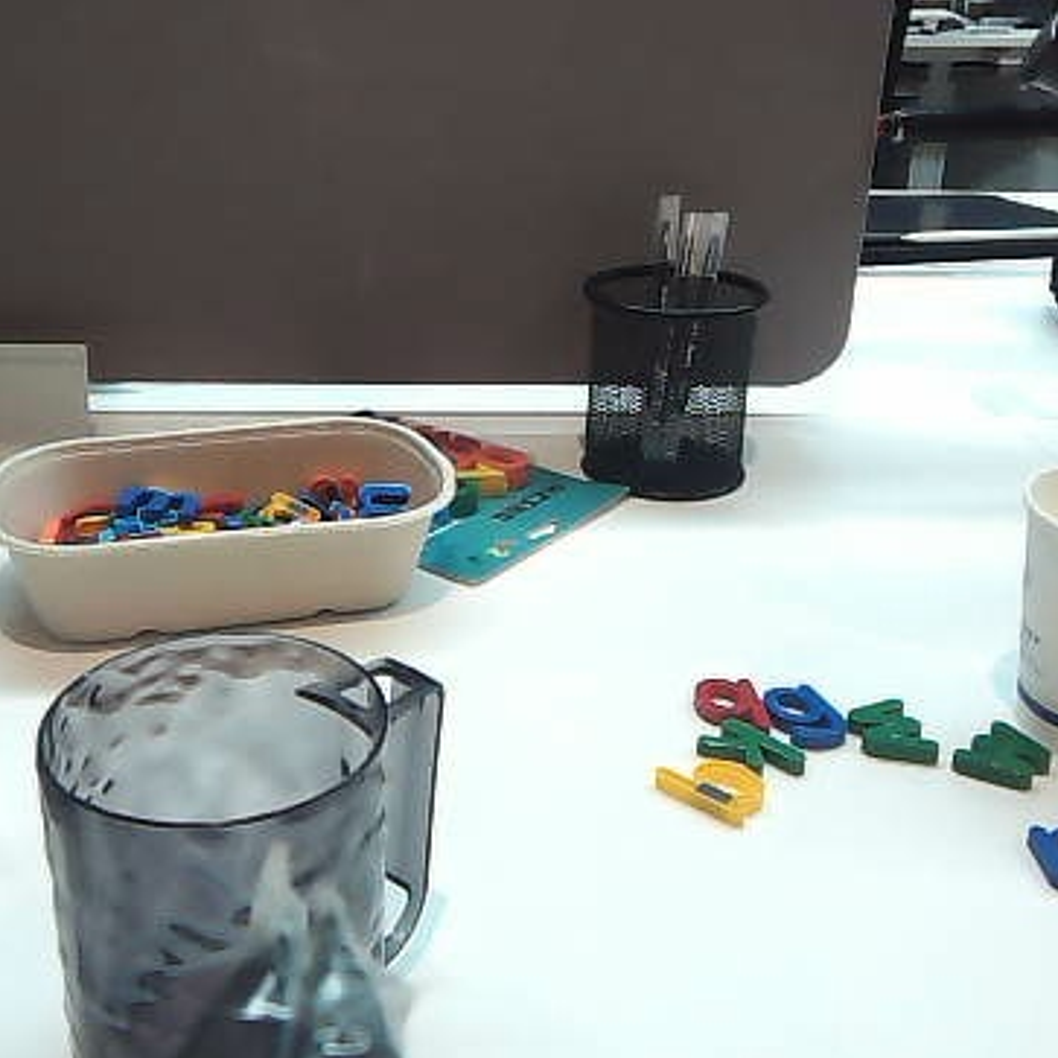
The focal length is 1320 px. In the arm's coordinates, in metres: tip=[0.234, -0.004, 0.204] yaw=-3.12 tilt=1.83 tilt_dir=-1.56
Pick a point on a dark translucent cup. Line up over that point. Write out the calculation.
Dark translucent cup: at (246, 840)
Going straight down, the gripper lands: below the picture
Gap right in the picture ≈ -0.028 m
Gap up in the picture ≈ 0.142 m
Picture right, in the arm's axes = (cos(yaw), sin(yaw)) = (cos(-3.12), sin(-3.12)) = (-1.000, -0.022)
Picture up, in the arm's axes = (-sin(yaw), cos(yaw)) = (0.022, -1.000)
Move = gap right × picture right + gap up × picture up = -0.028 × (-1.000, -0.022) + 0.142 × (0.022, -1.000) = (0.031, -0.141) m
Goal = tip + move = (0.234, -0.004) + (0.031, -0.141) = (0.265, -0.145) m
Length of the move = √(0.031² + (-0.141)²) = 0.144 m
Lined up already (within 0.02 m)? 0.144 ≥ 0.02, so no
